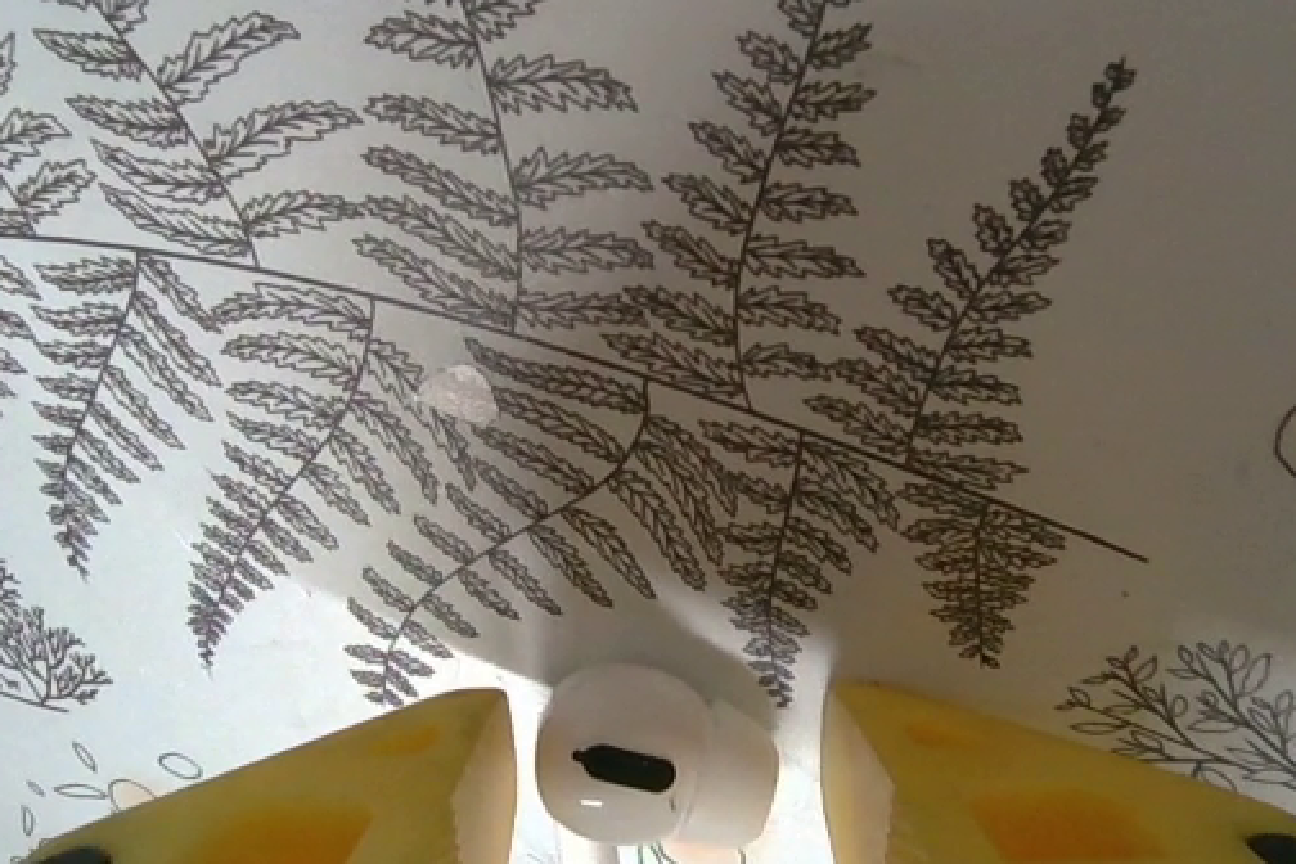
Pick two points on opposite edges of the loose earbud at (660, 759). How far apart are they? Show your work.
True size ≈ 2.1 cm
Edge pixels: (545, 806), (753, 722)
Size in pixels = √((753 - 545)² + (806 - 722)²) = 224 px
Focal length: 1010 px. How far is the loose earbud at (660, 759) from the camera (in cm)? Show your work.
Distance from the camera = focal length · true size / size in pixels = 1010 · 2.1 / 224 = 9.5 cm
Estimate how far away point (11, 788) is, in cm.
14.1
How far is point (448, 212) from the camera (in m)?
0.081
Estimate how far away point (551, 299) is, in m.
0.082
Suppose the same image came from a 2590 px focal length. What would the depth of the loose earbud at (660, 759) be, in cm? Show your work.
Distance from the camera = focal length · true size / size in pixels = 2590 · 2.1 / 224 = 24.3 cm
